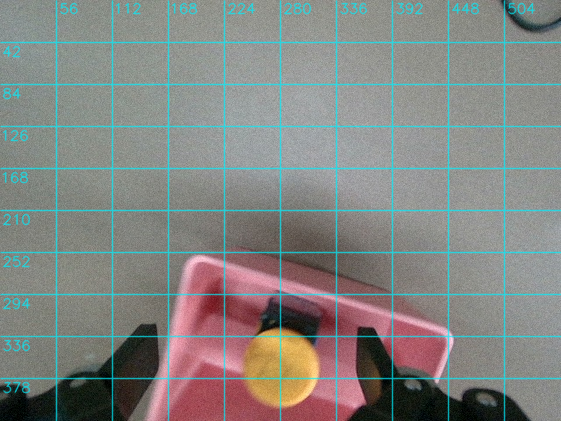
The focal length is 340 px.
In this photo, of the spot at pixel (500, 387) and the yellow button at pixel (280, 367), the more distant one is the spot at pixel (500, 387).
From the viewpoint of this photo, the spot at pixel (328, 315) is 25 centimeters away.
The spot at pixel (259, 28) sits 23 centimeters from the camera.
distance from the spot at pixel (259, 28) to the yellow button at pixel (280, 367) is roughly 21 centimeters
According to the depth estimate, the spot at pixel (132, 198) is 25 centimeters from the camera.
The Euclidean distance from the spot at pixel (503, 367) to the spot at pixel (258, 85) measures 27 centimeters.
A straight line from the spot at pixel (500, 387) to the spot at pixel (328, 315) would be 14 centimeters long.
